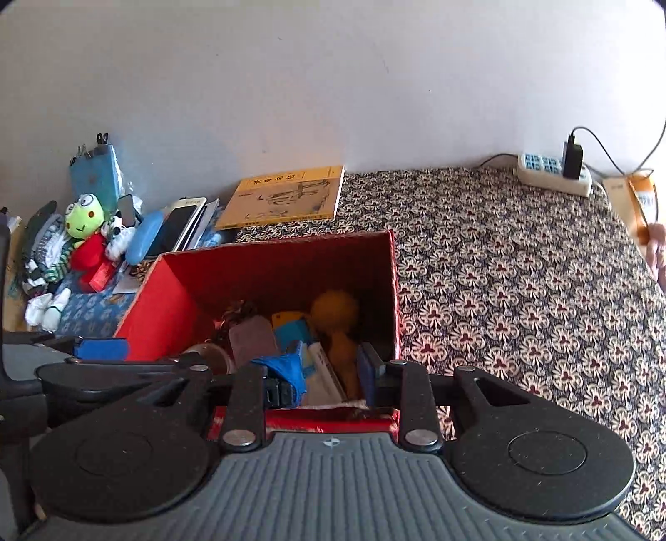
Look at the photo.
<question>State how much farther from the camera pixel column 434, row 59 is than pixel column 219, row 356.</question>
<answer>around 140 millimeters</answer>
<question>is the white power strip located at column 554, row 173 further away than 300 millimeters from cam</question>
<answer>yes</answer>
<question>Is pixel column 420, row 31 nearer the camera than pixel column 80, row 304, or is it the reverse?</question>
<answer>pixel column 420, row 31</answer>
<question>For this image, determine the depth of pixel column 567, row 98.</question>
<answer>around 430 millimeters</answer>
